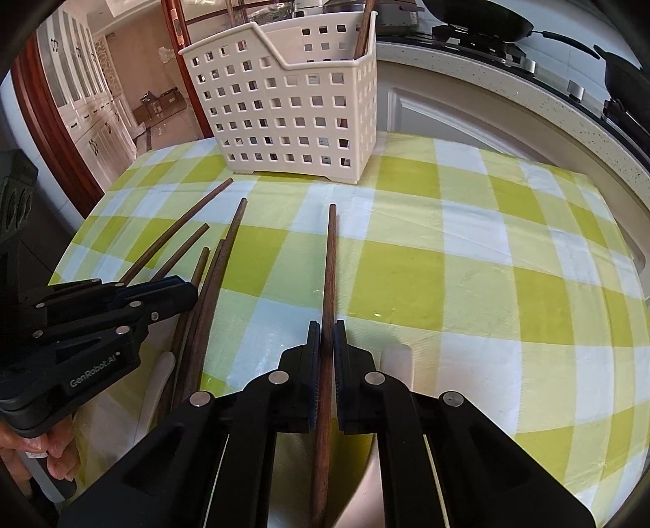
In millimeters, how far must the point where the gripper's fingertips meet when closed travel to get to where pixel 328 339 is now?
1

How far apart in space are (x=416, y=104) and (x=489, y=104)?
0.566 feet

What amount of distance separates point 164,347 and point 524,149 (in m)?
0.524

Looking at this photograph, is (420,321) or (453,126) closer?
(420,321)

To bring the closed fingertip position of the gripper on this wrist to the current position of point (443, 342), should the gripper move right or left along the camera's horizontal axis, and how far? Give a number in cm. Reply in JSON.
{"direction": "right", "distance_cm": 6.4}

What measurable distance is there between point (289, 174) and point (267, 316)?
14.3cm

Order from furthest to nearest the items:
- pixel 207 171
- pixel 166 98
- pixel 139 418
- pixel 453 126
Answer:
pixel 166 98 → pixel 453 126 → pixel 207 171 → pixel 139 418

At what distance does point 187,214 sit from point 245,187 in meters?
0.064

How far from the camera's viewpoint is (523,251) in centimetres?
15.2

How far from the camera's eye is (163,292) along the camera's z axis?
0.128 metres

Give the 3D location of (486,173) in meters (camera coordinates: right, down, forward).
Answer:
(0.164, -0.098, 0.207)

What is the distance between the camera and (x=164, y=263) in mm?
183

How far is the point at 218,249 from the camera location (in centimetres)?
18.1

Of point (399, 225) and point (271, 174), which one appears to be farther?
point (271, 174)

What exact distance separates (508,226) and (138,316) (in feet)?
0.860

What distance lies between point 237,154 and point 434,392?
9.86 inches

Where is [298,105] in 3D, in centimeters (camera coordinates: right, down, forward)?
(-2.1, -12.1, 15.6)

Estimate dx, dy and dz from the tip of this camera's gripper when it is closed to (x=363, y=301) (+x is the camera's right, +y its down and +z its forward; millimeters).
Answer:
(20, -17, 17)

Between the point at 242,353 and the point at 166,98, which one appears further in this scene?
the point at 166,98

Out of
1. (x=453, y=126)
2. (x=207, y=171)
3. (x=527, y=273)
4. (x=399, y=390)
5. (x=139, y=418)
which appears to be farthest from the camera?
(x=453, y=126)

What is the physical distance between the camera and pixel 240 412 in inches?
2.39

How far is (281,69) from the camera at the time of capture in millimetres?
131

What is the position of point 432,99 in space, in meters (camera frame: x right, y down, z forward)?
(0.205, -0.329, 0.375)

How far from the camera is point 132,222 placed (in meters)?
0.229

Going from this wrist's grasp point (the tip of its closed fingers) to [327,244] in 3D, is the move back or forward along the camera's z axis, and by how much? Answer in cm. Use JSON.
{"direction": "forward", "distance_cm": 4.2}

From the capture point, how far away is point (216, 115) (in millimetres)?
179

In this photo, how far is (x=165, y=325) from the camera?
5.88 inches
